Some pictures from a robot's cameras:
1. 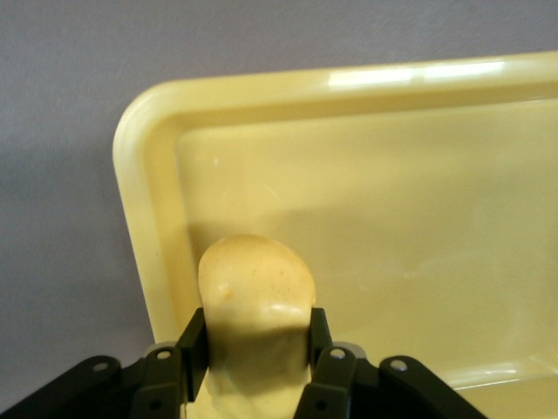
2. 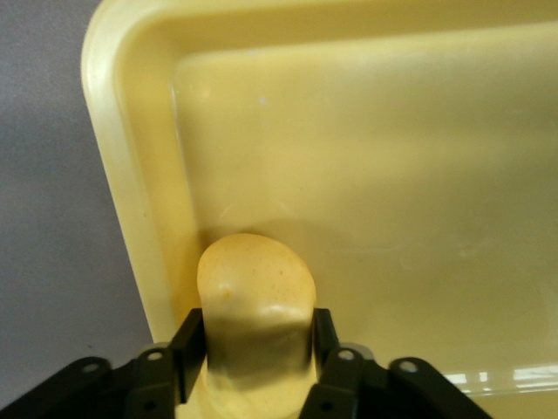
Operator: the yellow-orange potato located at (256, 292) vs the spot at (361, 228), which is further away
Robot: spot at (361, 228)
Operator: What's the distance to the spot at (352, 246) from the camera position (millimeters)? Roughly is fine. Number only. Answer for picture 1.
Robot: 225
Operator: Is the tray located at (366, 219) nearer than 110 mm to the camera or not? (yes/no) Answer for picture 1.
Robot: No.
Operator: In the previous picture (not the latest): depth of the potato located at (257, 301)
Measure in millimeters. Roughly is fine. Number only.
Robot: 130
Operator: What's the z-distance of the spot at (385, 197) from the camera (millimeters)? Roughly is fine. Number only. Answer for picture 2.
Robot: 179
